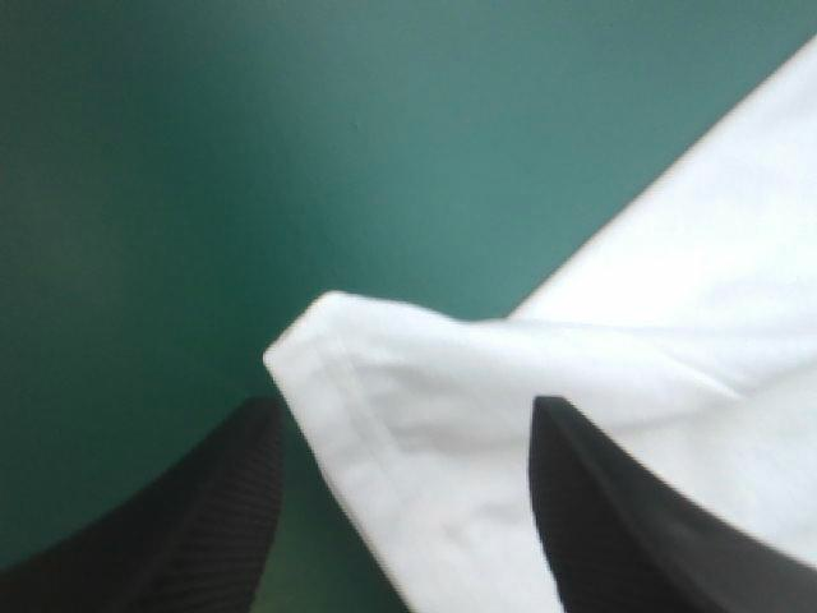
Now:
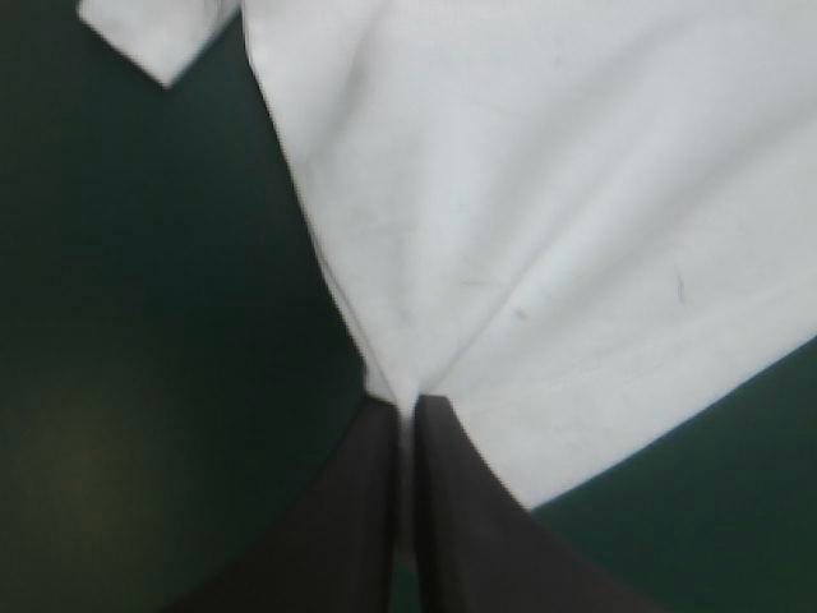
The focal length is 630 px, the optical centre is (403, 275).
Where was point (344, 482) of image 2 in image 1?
on the gripper
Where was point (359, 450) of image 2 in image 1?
on the gripper
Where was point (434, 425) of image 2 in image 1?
on the gripper
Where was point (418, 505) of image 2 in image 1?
on the gripper
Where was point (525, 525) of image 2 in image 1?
on the gripper
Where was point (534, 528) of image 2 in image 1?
on the gripper
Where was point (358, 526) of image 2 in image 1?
on the gripper
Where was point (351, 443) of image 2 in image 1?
on the gripper
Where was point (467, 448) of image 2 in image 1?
on the gripper
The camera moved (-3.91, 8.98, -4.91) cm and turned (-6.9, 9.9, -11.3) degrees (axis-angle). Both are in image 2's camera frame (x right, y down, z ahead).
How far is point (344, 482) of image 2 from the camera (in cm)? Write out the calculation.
Same point in image 1: it moves with the camera, so can't triangulate
Depth ≈ 8.5 cm
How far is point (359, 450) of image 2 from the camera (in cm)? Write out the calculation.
Same point in image 1: it moves with the camera, so can't triangulate
Depth ≈ 9.4 cm
